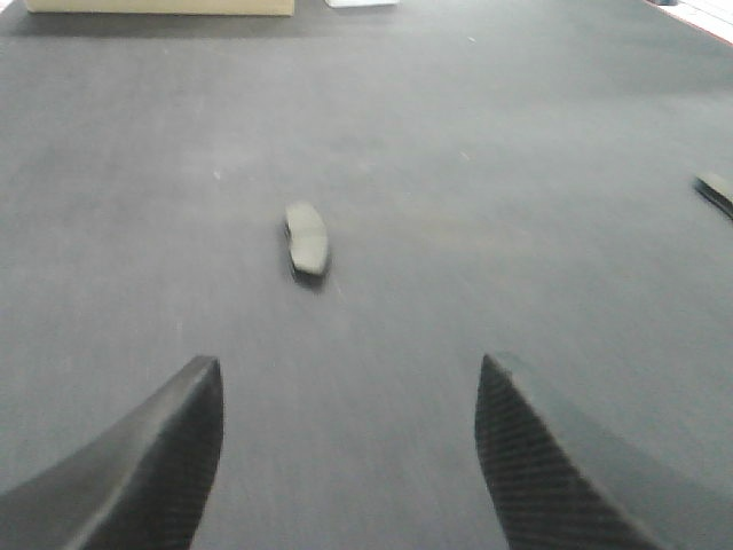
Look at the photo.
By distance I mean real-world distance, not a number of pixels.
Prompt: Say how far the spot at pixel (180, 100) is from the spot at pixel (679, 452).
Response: roughly 65.7 cm

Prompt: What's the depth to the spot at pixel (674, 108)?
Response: roughly 77.9 cm

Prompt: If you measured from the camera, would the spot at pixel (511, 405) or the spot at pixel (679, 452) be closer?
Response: the spot at pixel (511, 405)

